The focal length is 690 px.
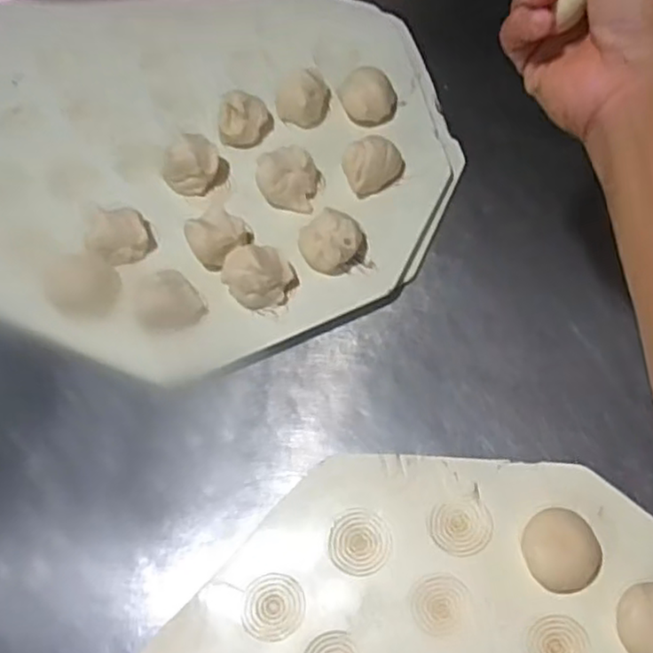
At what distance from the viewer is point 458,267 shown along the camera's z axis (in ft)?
1.859

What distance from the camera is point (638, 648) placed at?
0.388 meters

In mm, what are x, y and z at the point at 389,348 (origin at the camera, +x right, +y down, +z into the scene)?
(50, 17, 533)

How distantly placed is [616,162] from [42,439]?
0.435 meters

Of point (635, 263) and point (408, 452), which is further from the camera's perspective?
point (408, 452)

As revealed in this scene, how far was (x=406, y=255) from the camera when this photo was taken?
0.555 meters

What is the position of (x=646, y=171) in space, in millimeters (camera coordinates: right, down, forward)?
(150, -73, 317)

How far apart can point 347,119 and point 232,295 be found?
195 mm

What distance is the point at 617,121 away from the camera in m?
0.325

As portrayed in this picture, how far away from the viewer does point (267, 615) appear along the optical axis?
439 millimetres

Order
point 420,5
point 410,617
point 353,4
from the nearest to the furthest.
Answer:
point 410,617, point 353,4, point 420,5

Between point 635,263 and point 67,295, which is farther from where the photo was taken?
point 67,295

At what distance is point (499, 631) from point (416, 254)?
0.292 m

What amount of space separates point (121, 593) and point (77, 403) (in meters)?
0.152

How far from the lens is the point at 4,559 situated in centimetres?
48.8

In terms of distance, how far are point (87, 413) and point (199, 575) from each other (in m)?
0.157

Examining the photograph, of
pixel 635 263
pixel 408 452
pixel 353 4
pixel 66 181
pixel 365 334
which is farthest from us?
pixel 353 4

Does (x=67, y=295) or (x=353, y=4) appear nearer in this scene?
(x=67, y=295)

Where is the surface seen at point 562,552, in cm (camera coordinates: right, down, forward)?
(15.3, 14.6, 42.0)

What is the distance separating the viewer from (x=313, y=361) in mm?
535

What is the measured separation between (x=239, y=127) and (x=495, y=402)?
0.310 metres

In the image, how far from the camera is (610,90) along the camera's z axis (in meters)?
0.328

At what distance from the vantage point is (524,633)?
1.348 ft
